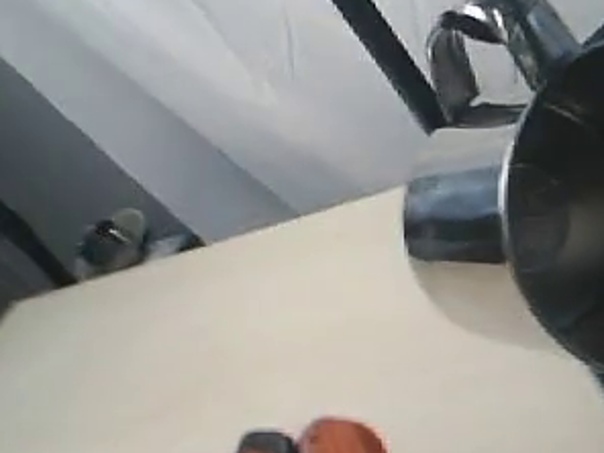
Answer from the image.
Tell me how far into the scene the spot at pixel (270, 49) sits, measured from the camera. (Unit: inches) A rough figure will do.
I'd estimate 34 in.
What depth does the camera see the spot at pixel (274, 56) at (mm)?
Roughly 861 mm from the viewpoint.
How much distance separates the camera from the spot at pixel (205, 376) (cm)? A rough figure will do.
78 cm, roughly.
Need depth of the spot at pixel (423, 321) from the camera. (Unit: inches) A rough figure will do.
Maybe 26 in.
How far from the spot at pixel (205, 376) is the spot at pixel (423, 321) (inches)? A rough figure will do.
The distance is about 8 in.
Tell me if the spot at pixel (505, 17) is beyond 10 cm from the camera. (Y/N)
Y.
